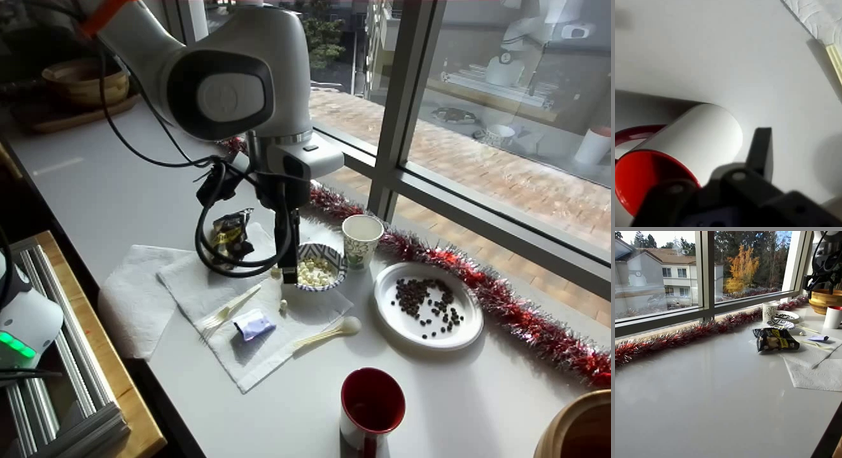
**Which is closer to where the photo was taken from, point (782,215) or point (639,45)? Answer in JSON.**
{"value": "point (782,215)"}

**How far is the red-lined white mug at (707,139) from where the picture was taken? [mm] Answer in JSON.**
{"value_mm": 358}

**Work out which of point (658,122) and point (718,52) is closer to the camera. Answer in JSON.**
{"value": "point (718,52)"}

